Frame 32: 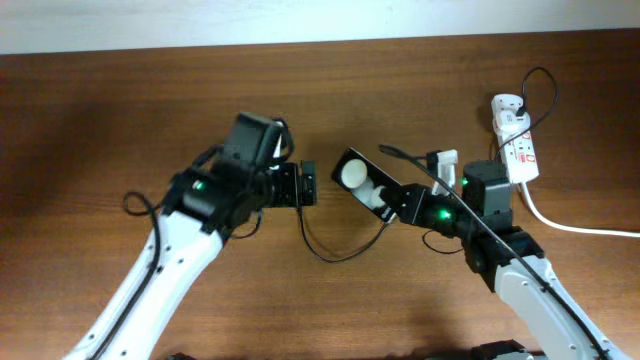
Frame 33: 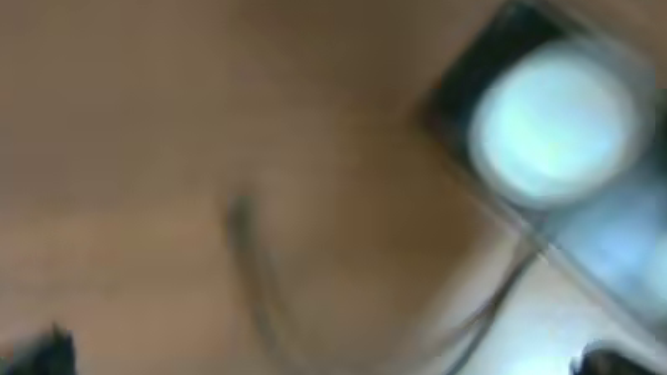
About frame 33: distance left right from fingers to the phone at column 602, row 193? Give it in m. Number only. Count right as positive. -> 0.103
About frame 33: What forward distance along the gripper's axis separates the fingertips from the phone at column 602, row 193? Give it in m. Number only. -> 0.112
